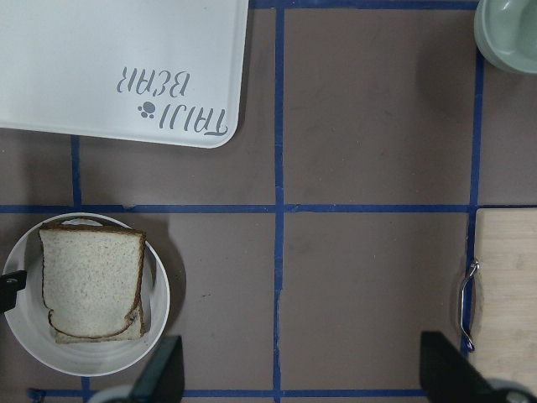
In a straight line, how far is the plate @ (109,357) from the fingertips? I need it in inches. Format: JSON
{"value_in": 16.4}

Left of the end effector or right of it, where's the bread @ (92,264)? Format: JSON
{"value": "left"}

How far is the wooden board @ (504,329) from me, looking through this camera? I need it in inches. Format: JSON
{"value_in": 18.9}

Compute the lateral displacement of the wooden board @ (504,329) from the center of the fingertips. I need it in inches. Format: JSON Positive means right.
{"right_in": 10.9}

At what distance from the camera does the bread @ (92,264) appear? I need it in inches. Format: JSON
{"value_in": 17.4}

